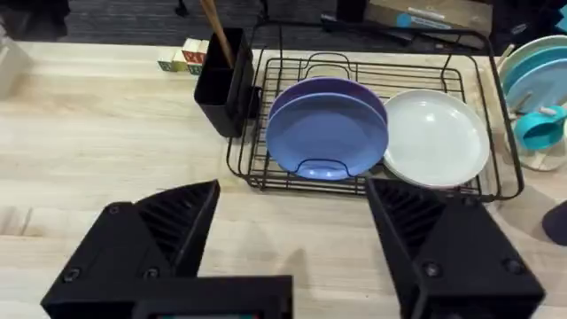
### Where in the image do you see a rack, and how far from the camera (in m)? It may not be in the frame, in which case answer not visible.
(257, 181), 0.532m

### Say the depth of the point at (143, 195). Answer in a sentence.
In this image, the depth of the point at (143, 195) is roughly 0.535m.

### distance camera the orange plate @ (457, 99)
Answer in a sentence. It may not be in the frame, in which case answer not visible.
not visible

